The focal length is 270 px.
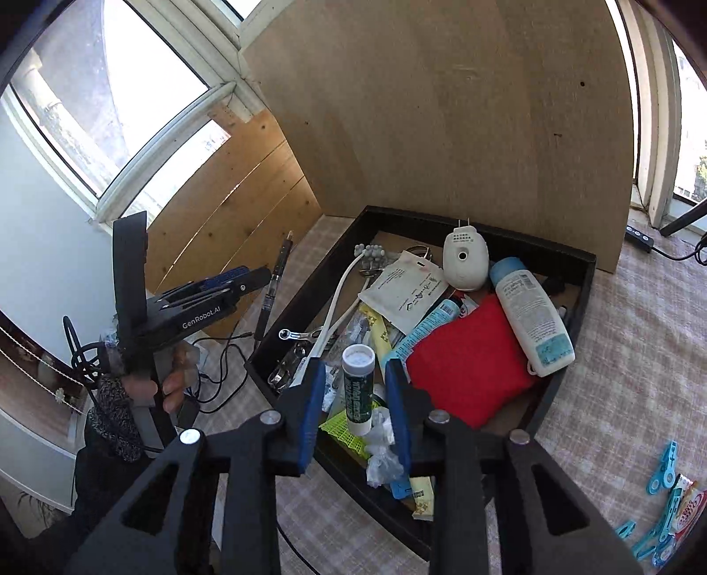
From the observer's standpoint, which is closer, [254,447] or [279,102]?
[254,447]

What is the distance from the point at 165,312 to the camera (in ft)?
0.546

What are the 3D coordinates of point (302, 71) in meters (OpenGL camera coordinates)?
(-0.080, 0.344, -0.309)

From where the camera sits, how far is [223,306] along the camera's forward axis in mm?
189

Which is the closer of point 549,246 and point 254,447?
point 254,447

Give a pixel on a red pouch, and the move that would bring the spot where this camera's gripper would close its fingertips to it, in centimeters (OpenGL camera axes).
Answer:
[464,367], offset (9.8, -2.9, -9.6)

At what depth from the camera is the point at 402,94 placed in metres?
0.256

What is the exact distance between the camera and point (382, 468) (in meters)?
0.214

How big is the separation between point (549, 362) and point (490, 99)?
0.249 metres

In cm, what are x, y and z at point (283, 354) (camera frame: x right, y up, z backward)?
(-11.1, -9.3, -40.7)

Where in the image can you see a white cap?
[359,360]

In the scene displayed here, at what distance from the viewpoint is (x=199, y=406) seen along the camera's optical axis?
45.3 cm

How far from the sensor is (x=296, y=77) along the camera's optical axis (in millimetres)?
325

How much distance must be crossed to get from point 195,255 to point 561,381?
0.592 meters

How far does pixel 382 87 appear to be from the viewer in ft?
0.866

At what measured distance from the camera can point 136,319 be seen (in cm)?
15.1

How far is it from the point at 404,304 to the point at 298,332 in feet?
0.528

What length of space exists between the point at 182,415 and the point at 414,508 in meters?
0.459

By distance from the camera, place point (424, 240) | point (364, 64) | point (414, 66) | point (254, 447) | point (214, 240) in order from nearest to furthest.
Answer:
point (254, 447) < point (414, 66) < point (364, 64) < point (424, 240) < point (214, 240)

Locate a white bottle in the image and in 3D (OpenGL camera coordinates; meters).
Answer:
(530, 314), at (0.156, -0.018, -0.204)
